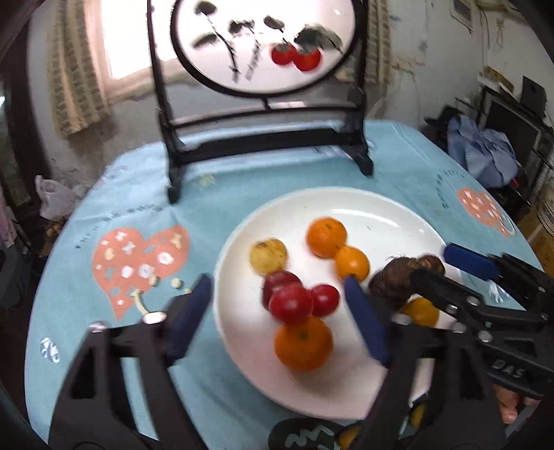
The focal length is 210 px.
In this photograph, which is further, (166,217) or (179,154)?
(179,154)

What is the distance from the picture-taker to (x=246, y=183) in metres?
0.336

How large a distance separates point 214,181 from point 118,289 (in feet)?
0.746

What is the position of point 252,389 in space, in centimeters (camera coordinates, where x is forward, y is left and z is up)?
(13.4, 2.0, -14.1)

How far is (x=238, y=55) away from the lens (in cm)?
25.4

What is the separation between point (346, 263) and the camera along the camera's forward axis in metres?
0.186

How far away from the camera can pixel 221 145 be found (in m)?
0.346

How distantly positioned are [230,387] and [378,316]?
142 millimetres

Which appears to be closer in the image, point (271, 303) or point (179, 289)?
point (271, 303)

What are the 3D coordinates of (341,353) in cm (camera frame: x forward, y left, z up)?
(15.1, -5.5, -11.6)

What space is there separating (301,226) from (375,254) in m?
0.095

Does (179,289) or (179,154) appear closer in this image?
(179,289)

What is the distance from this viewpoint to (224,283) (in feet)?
0.598

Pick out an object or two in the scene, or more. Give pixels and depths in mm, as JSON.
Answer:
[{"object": "pale yellow fruit", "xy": [268, 256], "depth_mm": 193}, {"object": "round painted screen", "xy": [267, 45], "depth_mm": 242}, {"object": "dark brown wrinkled fruit", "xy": [391, 279], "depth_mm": 155}, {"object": "white plate", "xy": [381, 215], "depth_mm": 253}]

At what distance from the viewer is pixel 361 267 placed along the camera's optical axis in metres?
0.183

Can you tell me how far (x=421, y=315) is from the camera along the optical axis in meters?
0.136

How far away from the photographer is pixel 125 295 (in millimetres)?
188

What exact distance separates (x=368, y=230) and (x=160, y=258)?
0.861ft
